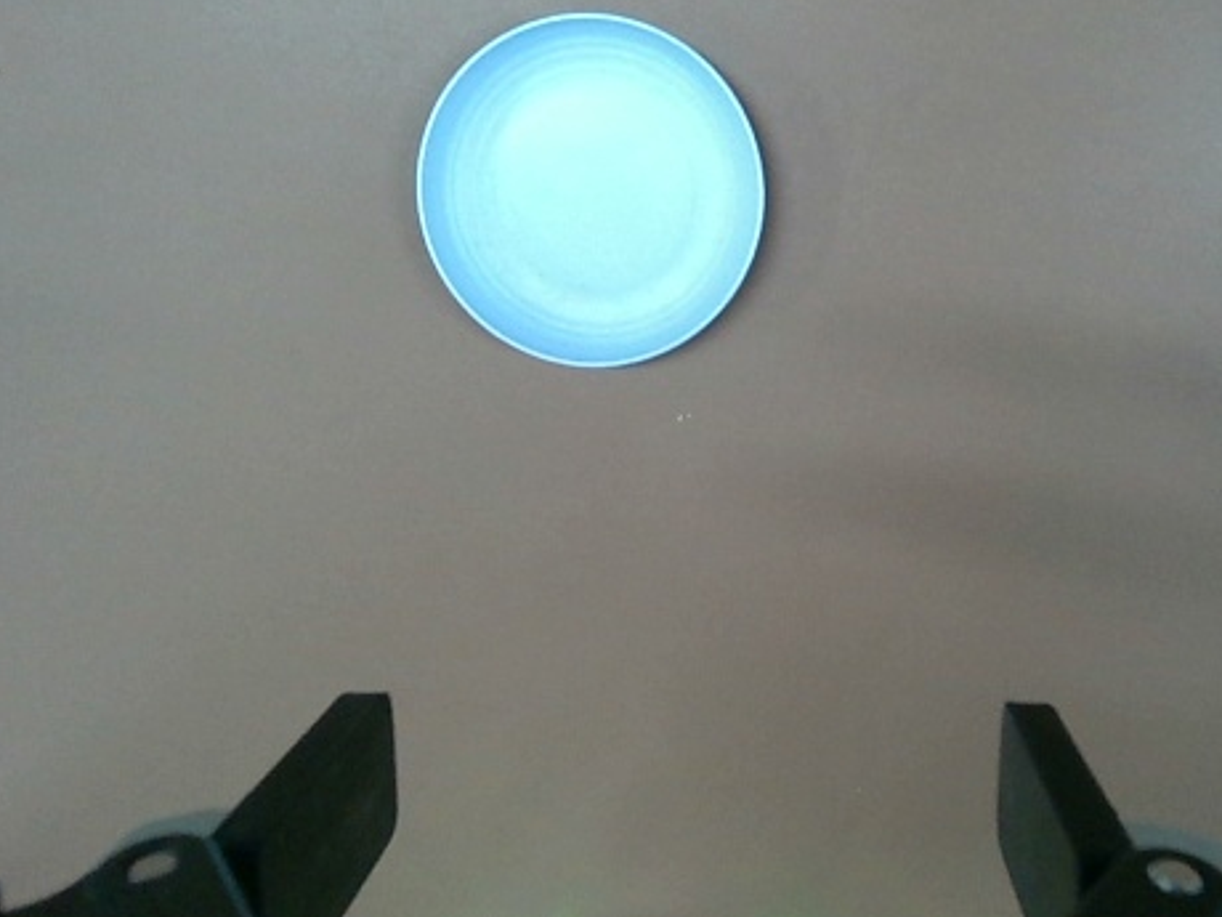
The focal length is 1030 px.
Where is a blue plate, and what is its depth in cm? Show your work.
Position in the image: (591, 187)
Edge pixels: (591, 14), (591, 365)
Apparent span = 365 - 14 = 351 px
Real span ≈ 20.1 cm
Distance = focal length × real span / apparent span = 1030 × 20.1 / 351 = 59.0 cm
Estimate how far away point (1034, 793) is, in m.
0.130
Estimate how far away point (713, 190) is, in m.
0.604
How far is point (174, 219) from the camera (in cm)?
62.4
